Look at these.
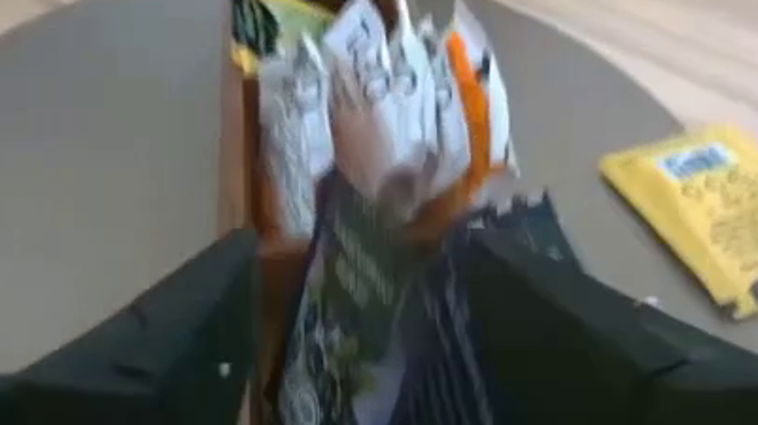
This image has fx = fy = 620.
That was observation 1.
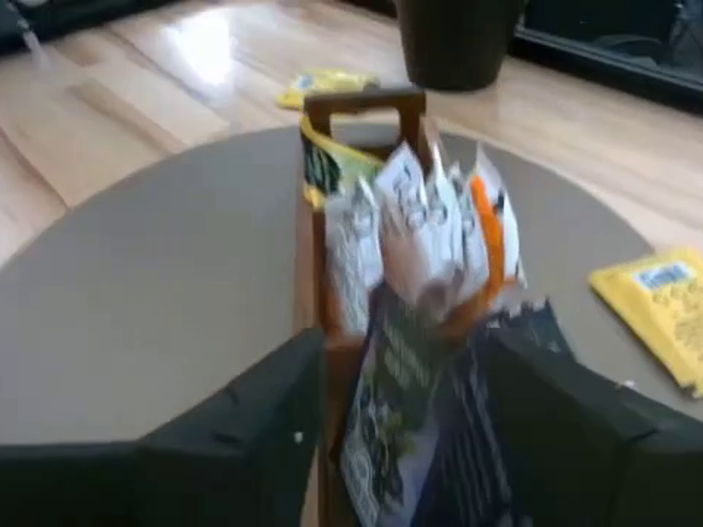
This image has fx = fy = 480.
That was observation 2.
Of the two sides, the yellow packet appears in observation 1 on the right.
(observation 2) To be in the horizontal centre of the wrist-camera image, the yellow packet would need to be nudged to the left.
